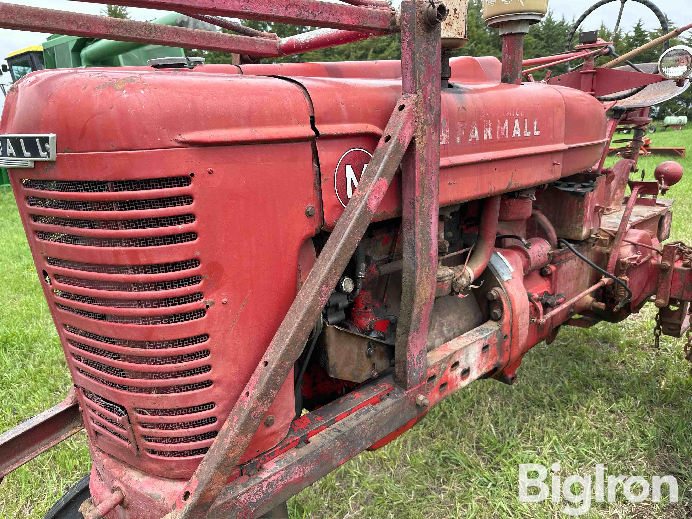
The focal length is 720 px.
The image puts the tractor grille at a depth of 1.46 m.
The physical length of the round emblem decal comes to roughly 0.13 m.
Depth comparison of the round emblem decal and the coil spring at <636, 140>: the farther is the coil spring.
